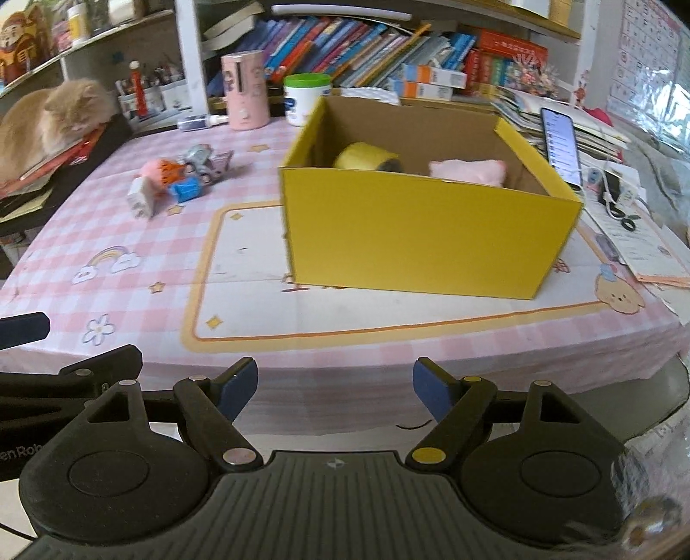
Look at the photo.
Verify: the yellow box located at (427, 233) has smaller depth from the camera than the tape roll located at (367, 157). Yes
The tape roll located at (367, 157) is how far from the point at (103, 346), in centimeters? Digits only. 31.0
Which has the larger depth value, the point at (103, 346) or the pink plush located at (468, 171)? pink plush located at (468, 171)
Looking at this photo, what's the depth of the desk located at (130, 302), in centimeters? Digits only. 28.0
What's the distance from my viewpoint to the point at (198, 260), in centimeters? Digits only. 31.9
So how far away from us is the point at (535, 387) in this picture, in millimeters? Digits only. 79
